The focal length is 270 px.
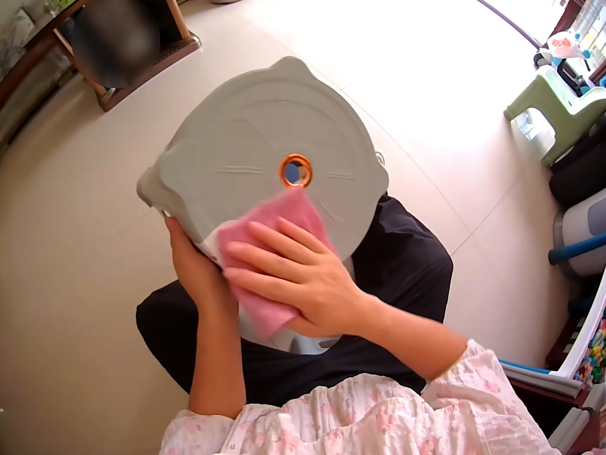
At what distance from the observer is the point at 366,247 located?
69.3 cm

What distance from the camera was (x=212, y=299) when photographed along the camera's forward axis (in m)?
0.26

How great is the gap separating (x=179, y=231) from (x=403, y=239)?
491mm

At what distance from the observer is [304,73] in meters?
0.28

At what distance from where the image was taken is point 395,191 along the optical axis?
854 mm

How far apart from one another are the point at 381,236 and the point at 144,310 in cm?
54.5

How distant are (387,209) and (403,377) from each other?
428 mm

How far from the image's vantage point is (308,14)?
1.33 meters

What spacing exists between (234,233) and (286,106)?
146 mm

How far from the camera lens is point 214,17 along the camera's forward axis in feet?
4.24

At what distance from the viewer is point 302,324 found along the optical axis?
25.2 centimetres

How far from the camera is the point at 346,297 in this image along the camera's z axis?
26.3 cm

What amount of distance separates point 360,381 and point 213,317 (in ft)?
0.68

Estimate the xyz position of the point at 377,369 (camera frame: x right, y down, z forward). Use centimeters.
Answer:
(12.9, 23.6, 40.0)

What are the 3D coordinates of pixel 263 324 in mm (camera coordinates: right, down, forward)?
(-35, 87, 233)

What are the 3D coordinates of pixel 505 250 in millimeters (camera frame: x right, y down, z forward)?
(840, 84, 888)

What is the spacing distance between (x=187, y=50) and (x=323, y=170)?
53.66 inches

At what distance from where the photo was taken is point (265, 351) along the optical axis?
0.45m
